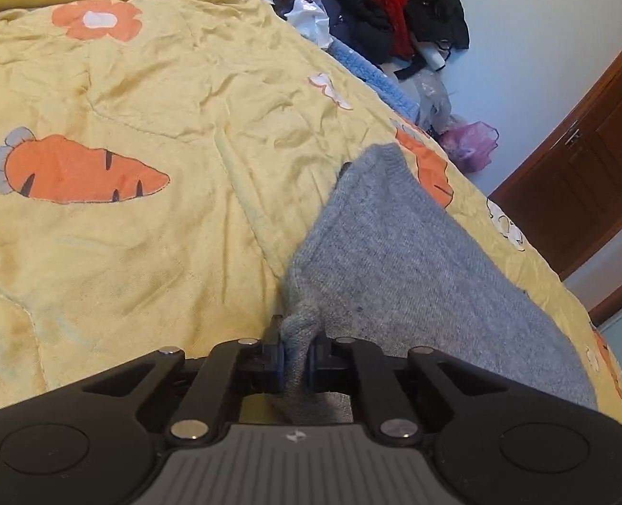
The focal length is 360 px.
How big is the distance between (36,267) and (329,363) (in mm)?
110

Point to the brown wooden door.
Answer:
(601, 179)

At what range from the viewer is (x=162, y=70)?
227 millimetres

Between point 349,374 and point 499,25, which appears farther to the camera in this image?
point 499,25

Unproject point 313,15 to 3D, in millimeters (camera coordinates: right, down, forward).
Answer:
(9, -432, 552)

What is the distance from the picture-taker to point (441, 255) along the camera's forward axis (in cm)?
25.9

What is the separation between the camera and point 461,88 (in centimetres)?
183.3

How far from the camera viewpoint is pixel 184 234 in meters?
0.156

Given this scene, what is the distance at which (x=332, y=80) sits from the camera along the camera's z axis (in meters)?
0.417

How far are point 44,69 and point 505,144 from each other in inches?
90.16

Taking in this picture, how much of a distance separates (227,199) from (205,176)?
0.018m

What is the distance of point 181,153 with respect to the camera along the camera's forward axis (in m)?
0.189

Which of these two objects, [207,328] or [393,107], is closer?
[207,328]

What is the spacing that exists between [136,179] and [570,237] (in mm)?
2619

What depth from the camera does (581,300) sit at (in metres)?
1.900

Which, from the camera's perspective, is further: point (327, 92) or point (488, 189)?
point (488, 189)

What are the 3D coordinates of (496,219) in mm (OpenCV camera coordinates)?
(281, -48, 487)

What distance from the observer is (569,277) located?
211.0 centimetres
